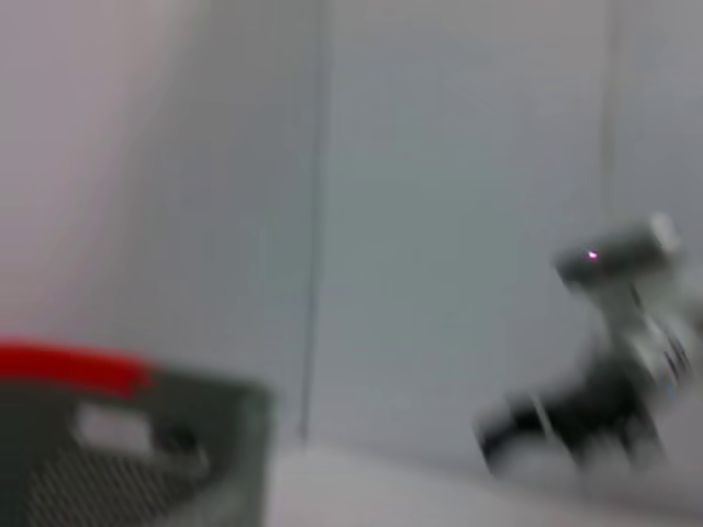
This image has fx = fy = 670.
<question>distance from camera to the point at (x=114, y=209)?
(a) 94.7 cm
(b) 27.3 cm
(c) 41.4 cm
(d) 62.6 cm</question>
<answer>(d)</answer>
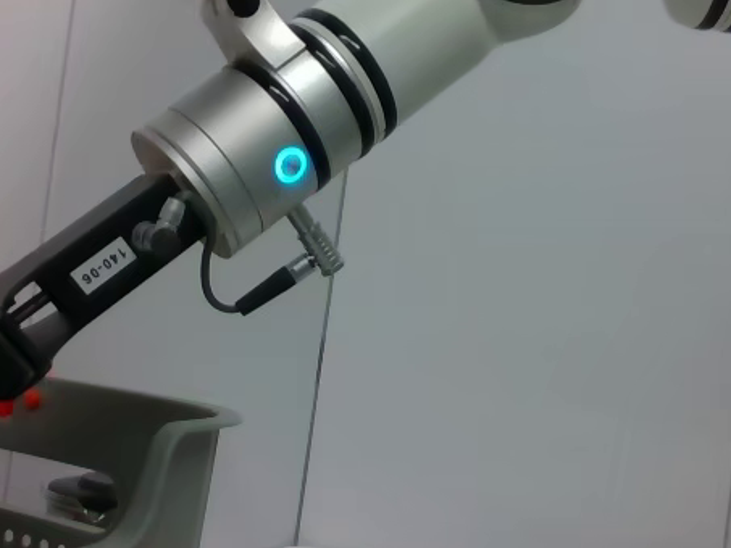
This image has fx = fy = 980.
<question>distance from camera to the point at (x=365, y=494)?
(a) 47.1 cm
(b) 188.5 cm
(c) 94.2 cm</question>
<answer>(c)</answer>
